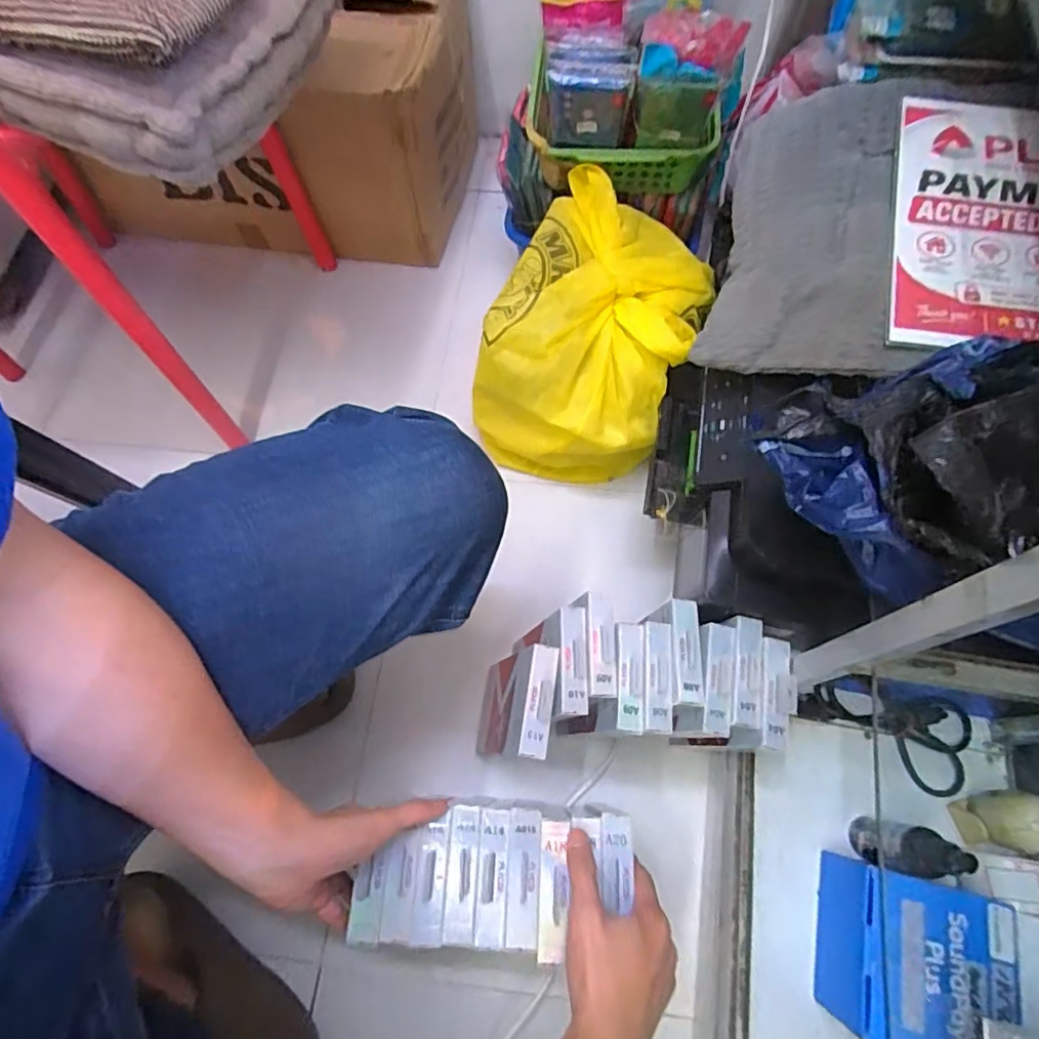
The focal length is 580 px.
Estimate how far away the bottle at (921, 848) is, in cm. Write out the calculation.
Endpoints: (848, 838), (978, 864)
Actual span ≈ 12.3 cm
Apparent span = √((978 − 848)² + (864 − 838)²) = 133 px
Depth = focal length × actual span / apparent span = 580 × 12.3 / 133 = 53.6 cm
